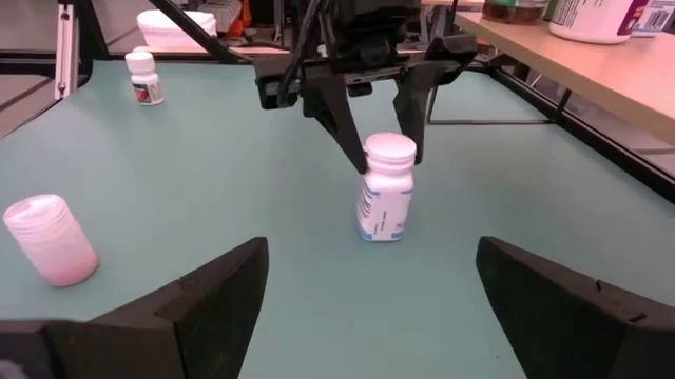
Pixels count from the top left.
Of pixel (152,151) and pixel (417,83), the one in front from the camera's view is pixel (417,83).
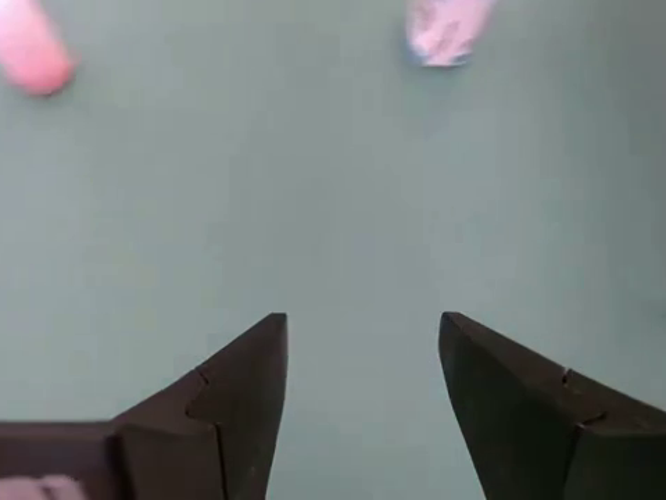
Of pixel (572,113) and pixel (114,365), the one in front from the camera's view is pixel (114,365).
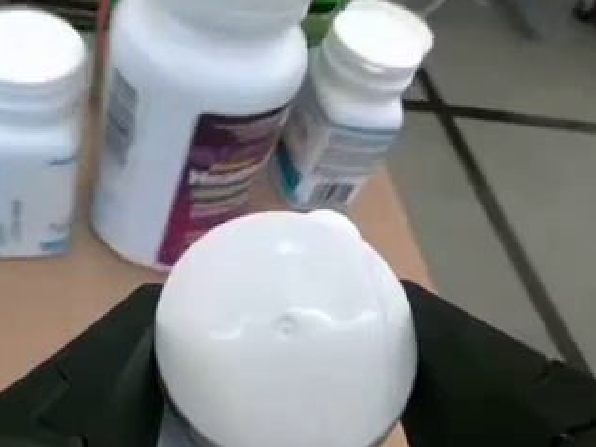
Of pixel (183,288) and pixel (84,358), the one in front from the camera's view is pixel (84,358).
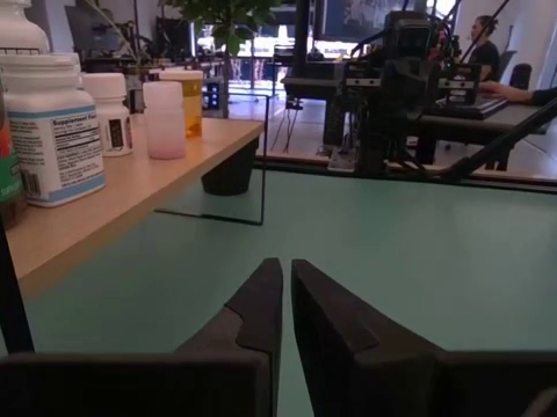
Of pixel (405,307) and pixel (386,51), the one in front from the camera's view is pixel (405,307).
